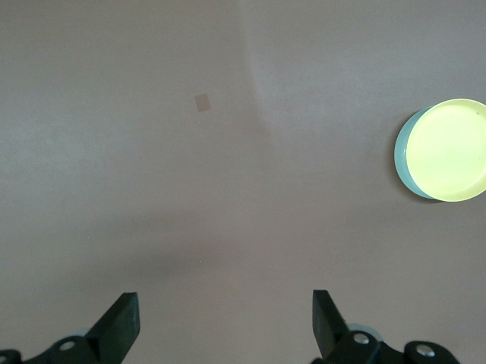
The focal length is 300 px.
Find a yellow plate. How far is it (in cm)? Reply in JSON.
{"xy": [446, 145], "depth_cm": 54.8}
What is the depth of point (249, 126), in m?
0.550
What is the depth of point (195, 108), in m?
0.545
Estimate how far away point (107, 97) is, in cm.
54.0
